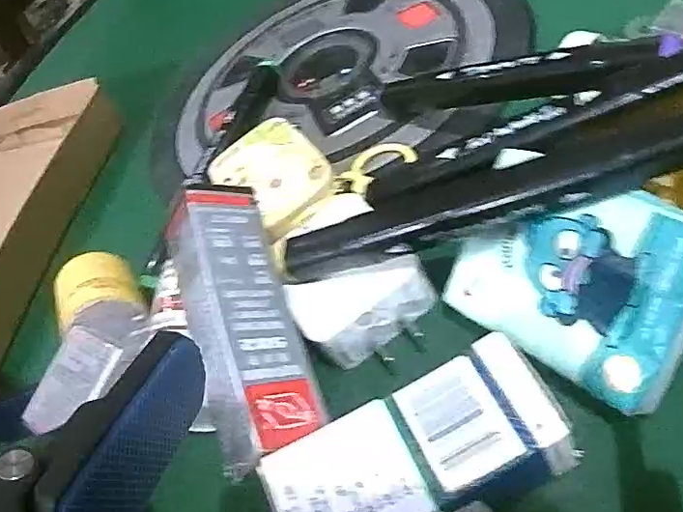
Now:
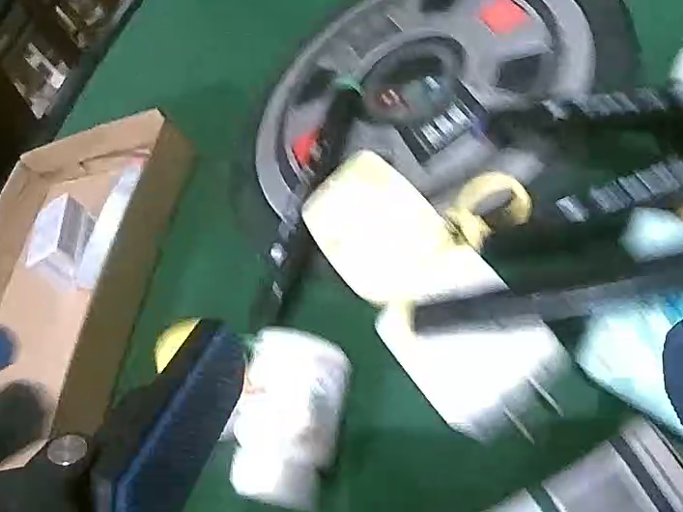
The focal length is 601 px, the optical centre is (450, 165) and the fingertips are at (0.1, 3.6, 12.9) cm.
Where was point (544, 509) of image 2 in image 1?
[393, 419]
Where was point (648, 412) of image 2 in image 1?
[506, 330]
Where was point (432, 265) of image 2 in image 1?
[315, 205]
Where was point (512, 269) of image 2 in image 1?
[385, 204]
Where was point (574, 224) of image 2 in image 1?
[446, 164]
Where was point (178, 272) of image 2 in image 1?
[91, 223]
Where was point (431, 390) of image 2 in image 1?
[299, 315]
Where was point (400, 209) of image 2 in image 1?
[296, 162]
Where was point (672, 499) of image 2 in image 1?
[521, 410]
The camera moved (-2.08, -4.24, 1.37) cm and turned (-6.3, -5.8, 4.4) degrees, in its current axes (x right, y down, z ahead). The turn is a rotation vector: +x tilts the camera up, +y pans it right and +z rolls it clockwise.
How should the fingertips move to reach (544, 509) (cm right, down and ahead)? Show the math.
Same point in image 1: (393, 419)
Lens distortion: too large to triangulate
Depth by eye ≈ 13.8 cm
Right of the camera ≈ 2.5 cm
Down from the camera ≈ 9.1 cm
Offset = (right, down, depth) - fingertips = (2.5, 9.1, 13.8) - (0.1, 3.6, 12.9) = (2.4, 5.5, 0.9) cm
Would the fingertips close on that exact spot? no
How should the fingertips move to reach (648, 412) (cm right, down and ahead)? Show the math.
Same point in image 1: (506, 330)
Lens distortion: too large to triangulate
Depth by eye ≈ 15.6 cm
Right of the camera ≈ 5.7 cm
Down from the camera ≈ 7.1 cm
Offset = (right, down, depth) - fingertips = (5.7, 7.1, 15.6) - (0.1, 3.6, 12.9) = (5.6, 3.5, 2.7) cm
Would the fingertips close on that exact spot? no
